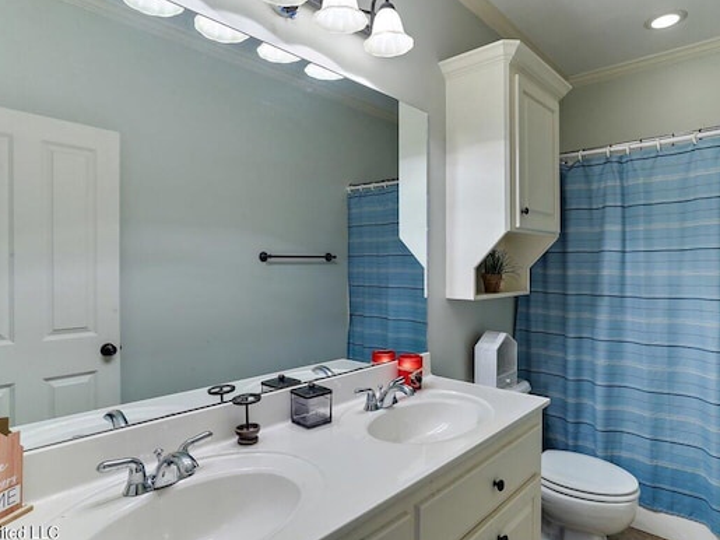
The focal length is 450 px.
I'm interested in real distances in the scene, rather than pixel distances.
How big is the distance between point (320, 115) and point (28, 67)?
78cm

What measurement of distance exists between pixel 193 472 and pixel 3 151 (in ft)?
2.42

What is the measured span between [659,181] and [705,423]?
1.10 meters

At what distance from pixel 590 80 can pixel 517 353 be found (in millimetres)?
1761

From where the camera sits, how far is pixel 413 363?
1.64 metres

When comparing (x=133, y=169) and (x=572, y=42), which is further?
(x=572, y=42)

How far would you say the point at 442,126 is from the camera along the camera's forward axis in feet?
6.09

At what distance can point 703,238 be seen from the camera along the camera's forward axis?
6.17 ft

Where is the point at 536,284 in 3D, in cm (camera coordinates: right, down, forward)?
(97, 8, 240)

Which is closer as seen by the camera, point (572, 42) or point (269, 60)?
point (269, 60)

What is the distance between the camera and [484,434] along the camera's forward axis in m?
1.19

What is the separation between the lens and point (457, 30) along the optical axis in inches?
77.7

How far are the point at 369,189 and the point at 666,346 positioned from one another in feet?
5.15

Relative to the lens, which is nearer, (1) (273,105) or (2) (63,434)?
(2) (63,434)

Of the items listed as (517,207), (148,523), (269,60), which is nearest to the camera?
(148,523)

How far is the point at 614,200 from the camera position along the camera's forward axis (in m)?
2.13

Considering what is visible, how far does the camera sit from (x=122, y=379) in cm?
108

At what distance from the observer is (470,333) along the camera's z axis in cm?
205

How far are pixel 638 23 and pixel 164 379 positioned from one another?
102 inches

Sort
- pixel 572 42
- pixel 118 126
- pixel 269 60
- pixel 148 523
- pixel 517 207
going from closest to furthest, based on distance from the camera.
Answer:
pixel 148 523, pixel 118 126, pixel 269 60, pixel 517 207, pixel 572 42

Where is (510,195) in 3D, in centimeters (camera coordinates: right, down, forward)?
(60, -30, 173)

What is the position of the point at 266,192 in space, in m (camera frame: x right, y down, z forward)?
(-0.27, -0.23, 1.34)

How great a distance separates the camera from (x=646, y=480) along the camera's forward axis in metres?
2.06
